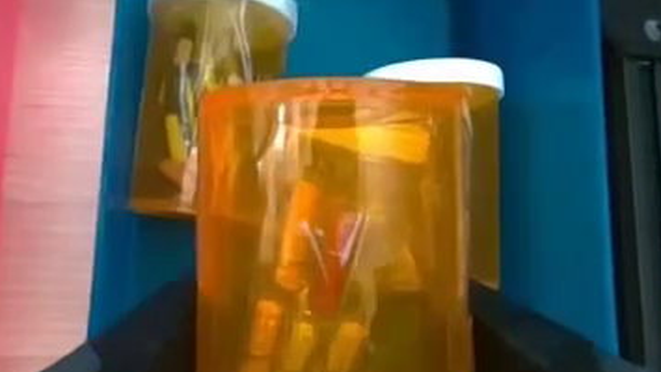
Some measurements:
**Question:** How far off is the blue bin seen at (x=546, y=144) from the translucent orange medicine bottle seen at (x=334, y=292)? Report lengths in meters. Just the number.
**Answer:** 0.123

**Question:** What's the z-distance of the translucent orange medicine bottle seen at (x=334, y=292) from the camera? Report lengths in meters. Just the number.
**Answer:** 0.079

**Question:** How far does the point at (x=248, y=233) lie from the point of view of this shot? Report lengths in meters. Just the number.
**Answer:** 0.080

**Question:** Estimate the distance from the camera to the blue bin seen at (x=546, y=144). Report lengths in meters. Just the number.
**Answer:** 0.182

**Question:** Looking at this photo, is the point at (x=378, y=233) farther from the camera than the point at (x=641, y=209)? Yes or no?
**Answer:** no

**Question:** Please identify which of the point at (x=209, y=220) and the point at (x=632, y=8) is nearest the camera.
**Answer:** point at (x=209, y=220)

